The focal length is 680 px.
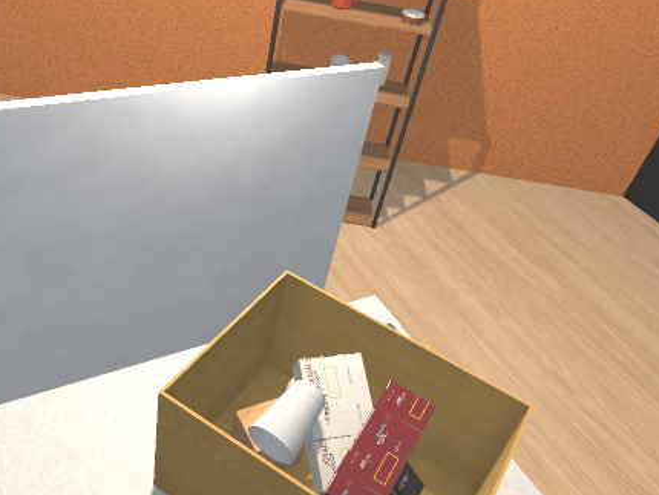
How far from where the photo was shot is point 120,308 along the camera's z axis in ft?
4.09

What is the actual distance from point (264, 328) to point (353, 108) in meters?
0.45

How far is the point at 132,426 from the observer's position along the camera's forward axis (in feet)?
3.35

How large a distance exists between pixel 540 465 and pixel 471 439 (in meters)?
1.42

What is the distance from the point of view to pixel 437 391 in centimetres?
99.9

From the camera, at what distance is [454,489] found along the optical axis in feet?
3.46

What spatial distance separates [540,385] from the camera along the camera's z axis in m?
2.55

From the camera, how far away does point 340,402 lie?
0.93 meters

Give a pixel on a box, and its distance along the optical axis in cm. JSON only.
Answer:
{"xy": [379, 454], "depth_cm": 81.3}

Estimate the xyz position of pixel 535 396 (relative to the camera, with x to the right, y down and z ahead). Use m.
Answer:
(0.745, 0.542, 2.507)

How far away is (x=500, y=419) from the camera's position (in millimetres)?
965

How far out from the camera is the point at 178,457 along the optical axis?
875 mm

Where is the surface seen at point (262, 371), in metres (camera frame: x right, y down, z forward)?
(-0.115, 0.214, 1.153)
